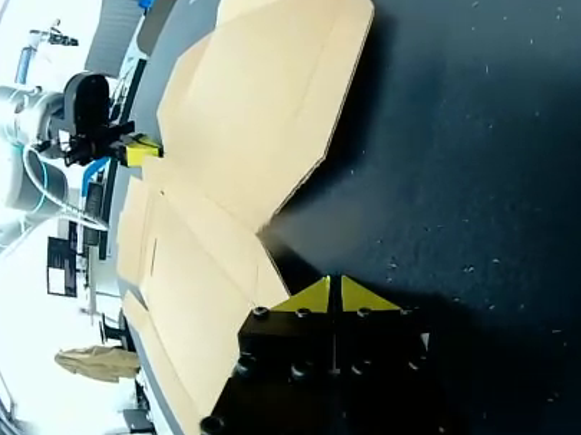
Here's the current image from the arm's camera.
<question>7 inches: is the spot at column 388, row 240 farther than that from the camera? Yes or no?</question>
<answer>no</answer>
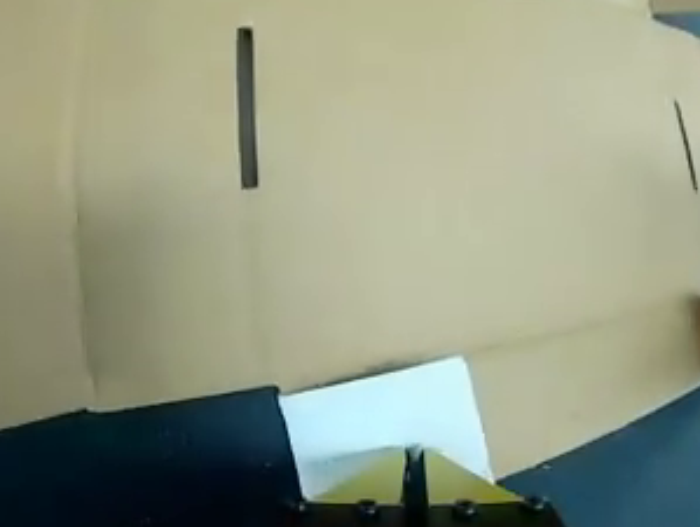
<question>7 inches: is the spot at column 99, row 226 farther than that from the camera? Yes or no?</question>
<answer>no</answer>
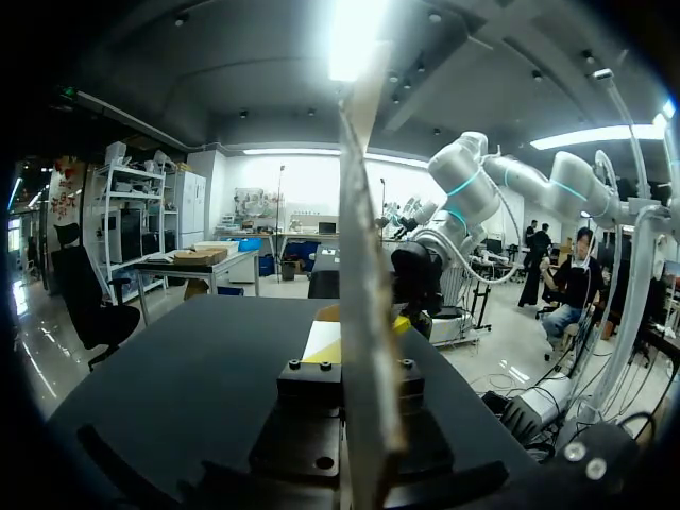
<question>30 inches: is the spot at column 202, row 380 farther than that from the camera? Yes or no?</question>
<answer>no</answer>
